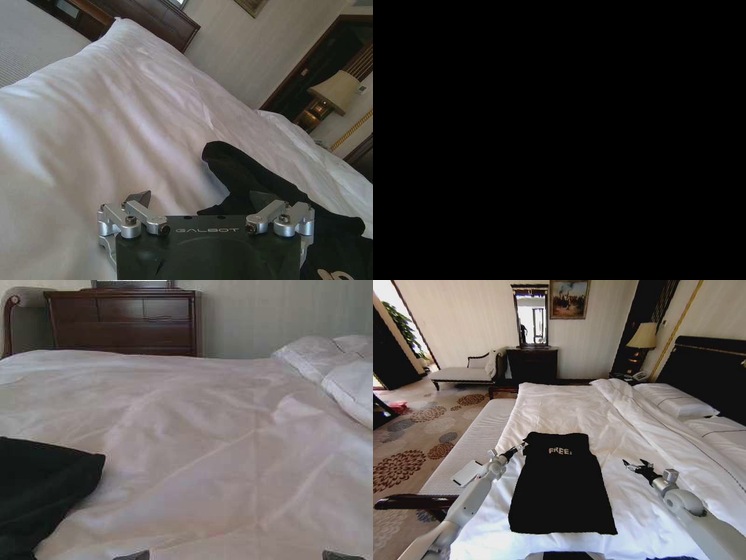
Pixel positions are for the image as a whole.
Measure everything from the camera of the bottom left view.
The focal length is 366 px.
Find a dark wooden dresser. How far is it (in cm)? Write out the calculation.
Location: (123, 323)
Edges: (50, 320), (199, 322)
Apparent size = √((199 - 50)² + (322 - 320)²) = 149 px
Actual size ≈ 116.5 cm
Distance = focal length · actual size / apparent size = 366 · 116.5 / 149 = 286.2 cm
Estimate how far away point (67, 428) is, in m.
0.651
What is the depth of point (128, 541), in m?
0.355
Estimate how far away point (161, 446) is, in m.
0.581
